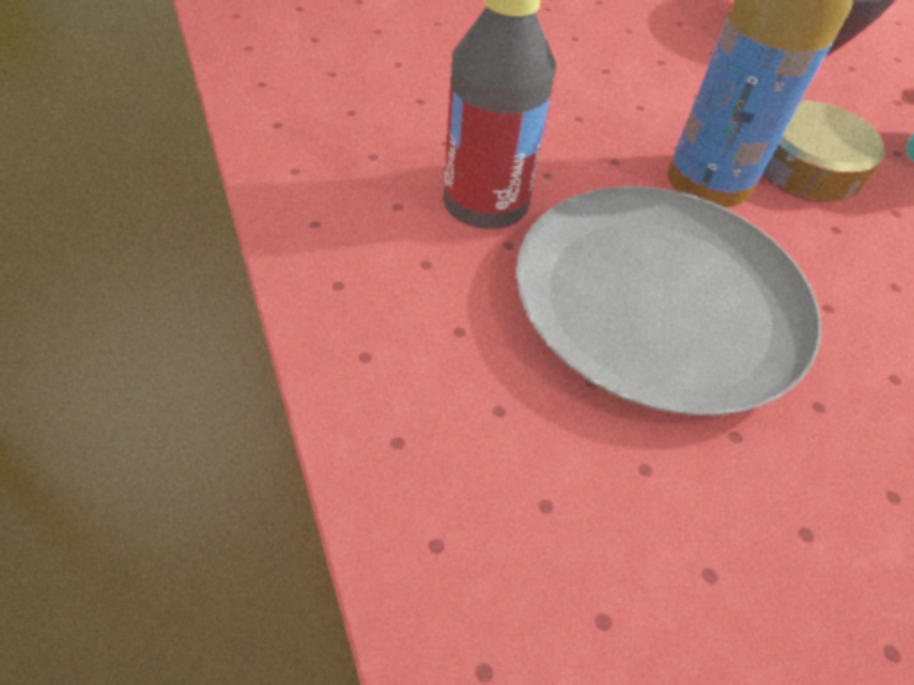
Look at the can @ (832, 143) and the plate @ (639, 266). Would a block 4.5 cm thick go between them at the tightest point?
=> yes
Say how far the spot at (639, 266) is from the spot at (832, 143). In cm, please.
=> ~18.6 cm
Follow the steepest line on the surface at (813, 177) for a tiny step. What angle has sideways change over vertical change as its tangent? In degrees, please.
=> ~0 deg
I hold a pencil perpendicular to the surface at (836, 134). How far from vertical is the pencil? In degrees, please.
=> ~0 deg
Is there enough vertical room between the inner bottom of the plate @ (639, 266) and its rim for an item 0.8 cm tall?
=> yes
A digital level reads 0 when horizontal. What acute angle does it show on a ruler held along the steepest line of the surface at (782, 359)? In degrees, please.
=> ~24 deg
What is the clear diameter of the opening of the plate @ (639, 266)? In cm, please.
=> ~18.0 cm
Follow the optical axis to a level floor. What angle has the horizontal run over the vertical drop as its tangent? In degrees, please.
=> ~38 deg
